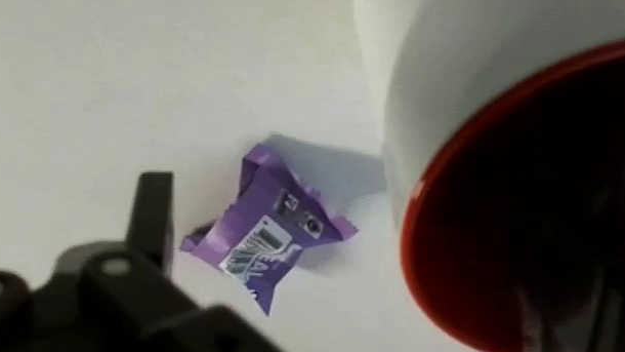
(1) For the spot at (113, 20) and the mug at (505, 13), whose distance to the camera is larger?
Solution: I think the spot at (113, 20).
(2) Point to the packet.
Solution: (269, 228)
(3) Is the spot at (12, 89) nearer to the camera than the spot at (435, 120), or the other way round?
Solution: The spot at (435, 120) is closer to the camera.
